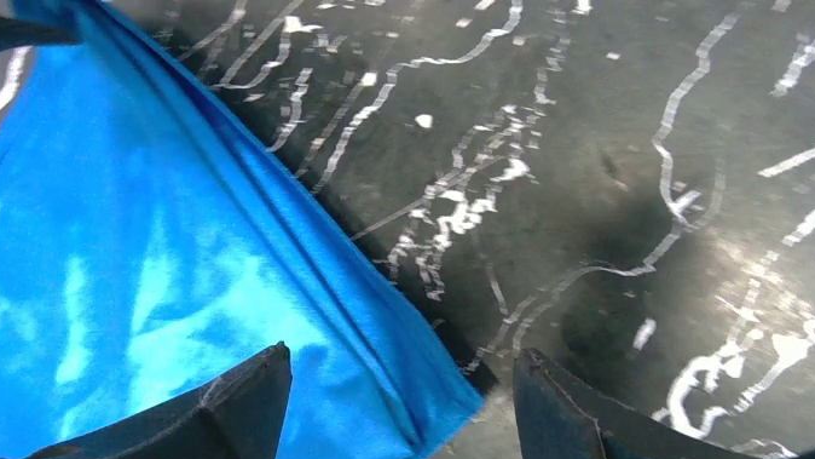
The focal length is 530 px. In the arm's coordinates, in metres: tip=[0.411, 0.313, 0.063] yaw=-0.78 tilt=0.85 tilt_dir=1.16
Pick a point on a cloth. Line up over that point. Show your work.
Cloth: at (134, 253)
Where the gripper would land: (444, 335)
Error right in the picture ≈ -0.149 m
Error up in the picture ≈ 0.028 m
Picture right, in the arm's axes = (cos(yaw), sin(yaw)) = (cos(-0.78), sin(-0.78)) = (0.711, -0.703)
Picture up, in the arm's axes = (-sin(yaw), cos(yaw)) = (0.703, 0.711)
Move = error right * picture right + error up * picture up = -0.149 * (0.711, -0.703) + 0.028 * (0.703, 0.711) = (-0.086, 0.125) m
New position = tip + move = (0.411, 0.313) + (-0.086, 0.125) = (0.325, 0.438) m
Distance to move = sqrt((-0.086)^2 + 0.125^2) = 0.152 m
Lined up before moving (within 0.02 m)? 0.152 >= 0.02, so no
